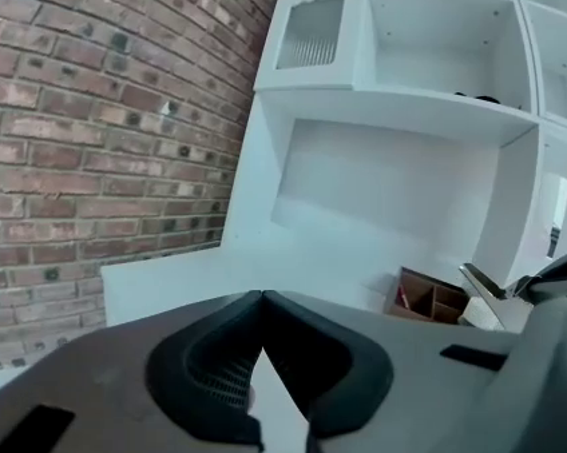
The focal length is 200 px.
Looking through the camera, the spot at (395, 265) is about 661 mm away.
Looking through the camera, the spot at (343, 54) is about 359 mm away.
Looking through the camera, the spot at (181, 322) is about 74 mm away.
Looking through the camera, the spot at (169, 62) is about 363 mm away.
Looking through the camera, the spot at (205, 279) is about 445 mm away.
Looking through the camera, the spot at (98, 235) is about 393 mm away.
